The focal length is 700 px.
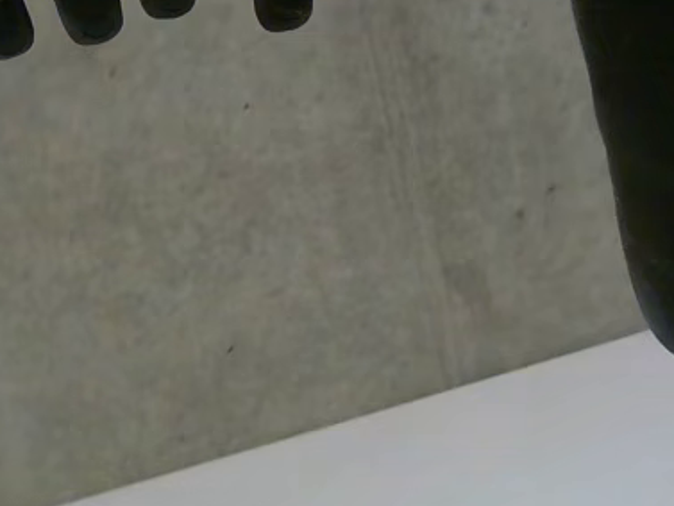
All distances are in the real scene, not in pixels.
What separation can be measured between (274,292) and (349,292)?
0.07 m

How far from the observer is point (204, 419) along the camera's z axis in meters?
0.67

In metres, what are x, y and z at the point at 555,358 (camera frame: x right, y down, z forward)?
(0.220, 0.107, 0.725)

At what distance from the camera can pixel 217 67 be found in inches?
24.77

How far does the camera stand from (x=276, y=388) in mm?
681

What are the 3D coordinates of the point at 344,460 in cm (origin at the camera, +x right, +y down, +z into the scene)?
(0.6, 18.2, 62.2)

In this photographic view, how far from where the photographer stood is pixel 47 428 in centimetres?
64.6

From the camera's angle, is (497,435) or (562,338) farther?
(562,338)

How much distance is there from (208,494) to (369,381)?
0.615ft

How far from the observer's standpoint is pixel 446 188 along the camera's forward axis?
0.69 metres

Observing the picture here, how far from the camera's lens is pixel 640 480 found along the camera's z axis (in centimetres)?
50.8

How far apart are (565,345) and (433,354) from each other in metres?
0.14

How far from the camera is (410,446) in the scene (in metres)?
0.62

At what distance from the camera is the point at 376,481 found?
1.886ft

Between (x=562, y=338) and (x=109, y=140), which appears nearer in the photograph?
(x=109, y=140)

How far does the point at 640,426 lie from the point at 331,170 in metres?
0.34

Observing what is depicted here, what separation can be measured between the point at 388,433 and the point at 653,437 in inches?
8.66

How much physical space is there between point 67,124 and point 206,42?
14.5cm

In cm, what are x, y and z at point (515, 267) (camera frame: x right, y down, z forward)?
(17.7, 1.4, 70.9)

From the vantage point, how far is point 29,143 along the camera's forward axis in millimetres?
609
